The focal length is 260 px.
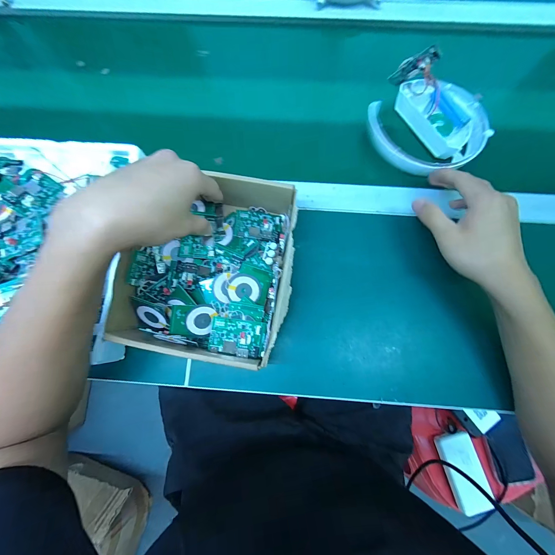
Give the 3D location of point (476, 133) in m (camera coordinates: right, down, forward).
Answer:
(0.286, -0.207, 0.377)

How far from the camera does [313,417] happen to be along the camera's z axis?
493mm

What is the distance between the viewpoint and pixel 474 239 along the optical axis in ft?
0.892

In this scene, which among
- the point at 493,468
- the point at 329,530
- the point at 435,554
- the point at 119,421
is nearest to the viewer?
the point at 435,554

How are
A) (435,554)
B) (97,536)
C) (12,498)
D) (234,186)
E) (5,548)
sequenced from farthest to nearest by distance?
(97,536) → (234,186) → (435,554) → (12,498) → (5,548)

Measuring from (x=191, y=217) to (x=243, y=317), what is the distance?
0.126 meters

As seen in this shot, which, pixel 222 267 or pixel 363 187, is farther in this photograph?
pixel 363 187

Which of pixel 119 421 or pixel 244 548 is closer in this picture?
pixel 244 548

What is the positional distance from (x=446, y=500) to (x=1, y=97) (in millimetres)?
1346

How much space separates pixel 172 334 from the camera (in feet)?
1.001

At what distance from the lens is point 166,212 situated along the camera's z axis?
8.69 inches

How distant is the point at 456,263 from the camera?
0.950ft

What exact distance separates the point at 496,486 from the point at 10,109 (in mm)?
1413

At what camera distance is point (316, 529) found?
10.65 inches

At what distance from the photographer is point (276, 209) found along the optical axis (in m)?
0.384

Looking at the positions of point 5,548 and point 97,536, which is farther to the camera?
point 97,536

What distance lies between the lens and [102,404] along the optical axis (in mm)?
968

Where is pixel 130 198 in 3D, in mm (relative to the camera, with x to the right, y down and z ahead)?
(-110, -59, 196)

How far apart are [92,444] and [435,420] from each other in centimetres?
109.6

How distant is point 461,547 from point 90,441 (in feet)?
3.680

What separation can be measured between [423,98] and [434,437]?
0.658m

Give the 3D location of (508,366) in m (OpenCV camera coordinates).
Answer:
(0.268, 0.104, 0.305)

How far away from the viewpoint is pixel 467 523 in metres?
0.523
